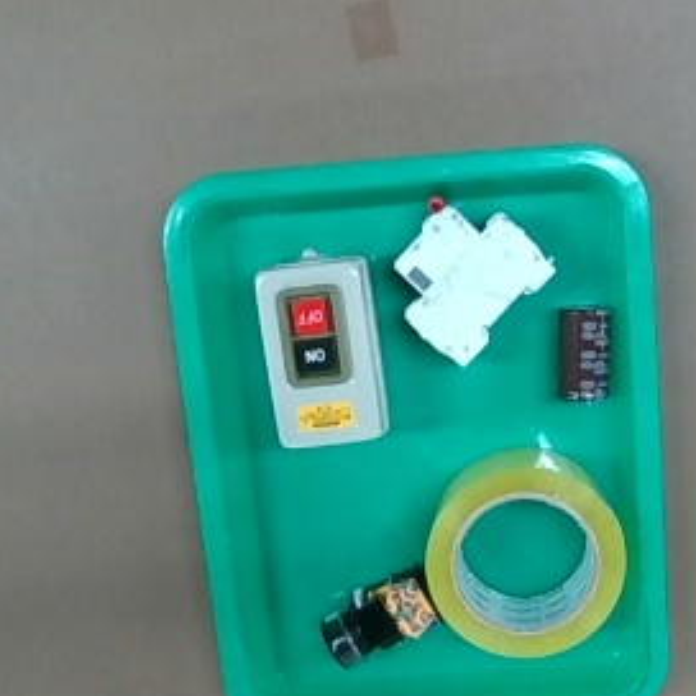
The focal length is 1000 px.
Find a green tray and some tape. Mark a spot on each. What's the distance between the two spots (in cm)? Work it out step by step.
Green tray: at (218, 561), depth ≈ 57.6 cm
Tape: at (441, 561), depth ≈ 54.9 cm
Offset in the image plane ≈ 13.0 cm
Depth offset = 57.6 - 54.9 = 2.7 cm
Straight-line distance = sqrt(offset in the image plane^2 + depth offset^2) = sqrt(13.0^2 + 2.7^2) = 13.3 cm
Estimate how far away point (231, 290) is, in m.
0.563
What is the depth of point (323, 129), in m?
0.543
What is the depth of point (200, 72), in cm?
53.7
